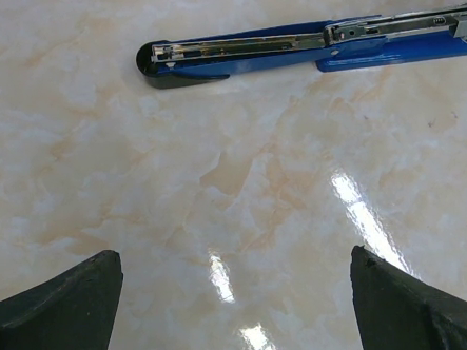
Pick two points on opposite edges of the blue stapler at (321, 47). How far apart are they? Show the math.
Physical size ≈ 3.7 cm
Edge pixels: (318, 22), (324, 71)
Apparent size = √((324 - 318)² + (71 - 22)²) = 49 px
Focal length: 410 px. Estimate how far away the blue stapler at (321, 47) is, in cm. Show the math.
Distance = focal length · physical size / apparent size = 410 · 3.7 / 49 = 31.0 cm
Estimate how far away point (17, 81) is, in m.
0.304
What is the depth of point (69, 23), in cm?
31.4
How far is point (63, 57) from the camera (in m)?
0.310
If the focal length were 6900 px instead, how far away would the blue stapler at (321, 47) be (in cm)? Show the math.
Distance = focal length · physical size / apparent size = 6900 · 3.7 / 49 = 521.0 cm
